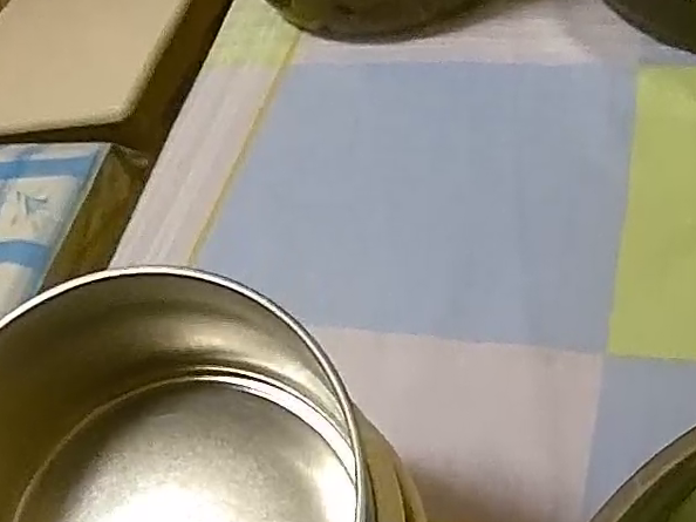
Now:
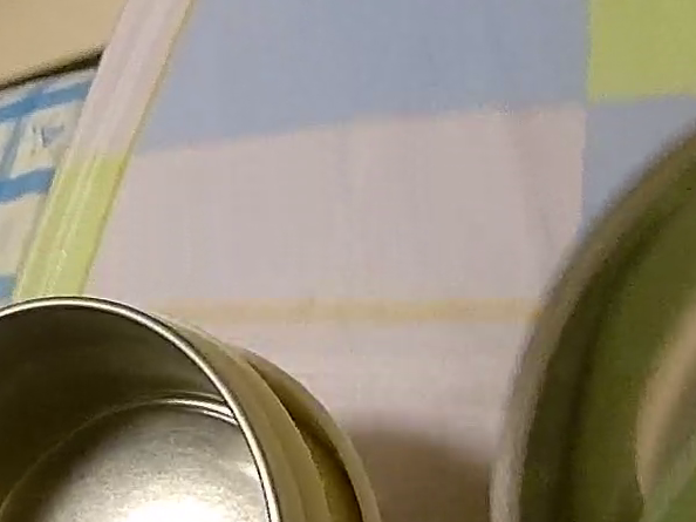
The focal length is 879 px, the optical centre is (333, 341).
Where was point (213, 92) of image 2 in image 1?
[256, 264]
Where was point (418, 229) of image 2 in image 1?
[444, 448]
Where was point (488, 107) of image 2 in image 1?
[517, 340]
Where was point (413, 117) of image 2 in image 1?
[447, 336]
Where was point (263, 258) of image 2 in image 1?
hidden
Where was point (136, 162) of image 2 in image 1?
hidden
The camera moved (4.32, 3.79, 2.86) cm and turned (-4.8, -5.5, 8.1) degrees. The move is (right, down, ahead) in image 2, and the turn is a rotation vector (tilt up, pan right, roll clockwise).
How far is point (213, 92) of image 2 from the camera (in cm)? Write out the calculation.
In image 1: (256, 264)
Lens distortion: too large to triangulate
Estimated depth ≈ 33.1 cm
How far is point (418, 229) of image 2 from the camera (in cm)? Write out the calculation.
In image 1: (444, 448)
Lens distortion: small
Corrected for the turn = (444, 448) rotated by (4.8, 5.5, -8.1) degrees = (539, 352)
Shift in y = 352 − 229 = 123 px
Pixels from centre = 352 − 341 = 11 px
Depth = (focal length × move down − pixels from centre × move ahead) / shift = (879 × 3.79 − 11 × 2.86) / 123 = (3331.41 − 31.46) / 123 = 3299.95 / 123 = 26.8 cm
